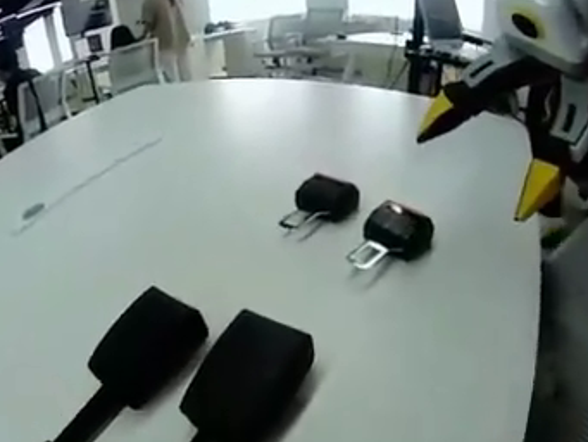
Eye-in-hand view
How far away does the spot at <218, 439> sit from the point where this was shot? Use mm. 164 mm.
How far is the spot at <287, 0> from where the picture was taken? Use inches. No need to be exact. 140 in.
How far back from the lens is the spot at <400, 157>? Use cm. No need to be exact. 47 cm.
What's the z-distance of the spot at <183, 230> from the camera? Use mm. 344 mm.
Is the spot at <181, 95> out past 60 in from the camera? No.
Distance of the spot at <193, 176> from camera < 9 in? No.
